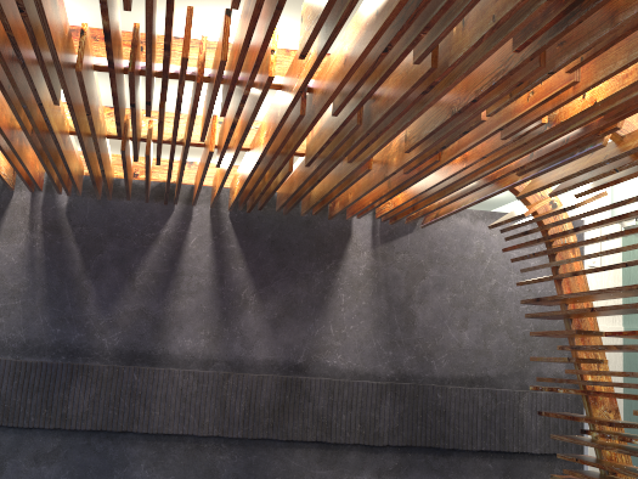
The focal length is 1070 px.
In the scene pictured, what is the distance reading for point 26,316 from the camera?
7.88 metres

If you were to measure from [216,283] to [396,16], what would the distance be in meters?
5.07

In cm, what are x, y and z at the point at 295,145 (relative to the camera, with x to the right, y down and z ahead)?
(-12, -48, 541)

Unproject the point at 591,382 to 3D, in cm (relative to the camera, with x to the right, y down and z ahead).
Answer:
(153, 79, 617)

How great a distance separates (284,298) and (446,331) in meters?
1.27

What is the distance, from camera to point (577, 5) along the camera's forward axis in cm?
306

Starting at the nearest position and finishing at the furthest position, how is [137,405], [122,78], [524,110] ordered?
[524,110] < [122,78] < [137,405]

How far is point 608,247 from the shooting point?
28.0 ft

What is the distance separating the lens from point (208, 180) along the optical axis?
8178mm

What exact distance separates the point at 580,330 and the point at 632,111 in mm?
2178

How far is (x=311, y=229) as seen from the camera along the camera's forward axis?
27.1ft

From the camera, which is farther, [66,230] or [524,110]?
[66,230]

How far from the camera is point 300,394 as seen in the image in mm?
8111

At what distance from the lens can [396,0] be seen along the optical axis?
315 cm

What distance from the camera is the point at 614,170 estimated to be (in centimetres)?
515

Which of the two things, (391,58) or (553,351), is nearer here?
(391,58)

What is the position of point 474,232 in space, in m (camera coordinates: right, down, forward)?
(1.22, -0.06, 8.46)

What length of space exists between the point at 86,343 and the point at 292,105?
394cm

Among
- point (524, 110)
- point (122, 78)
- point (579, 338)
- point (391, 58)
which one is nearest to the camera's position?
point (391, 58)

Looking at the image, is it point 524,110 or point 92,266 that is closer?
point 524,110

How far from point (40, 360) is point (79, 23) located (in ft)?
9.76

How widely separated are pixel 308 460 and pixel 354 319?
3.46 ft

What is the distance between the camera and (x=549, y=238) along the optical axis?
6.35m
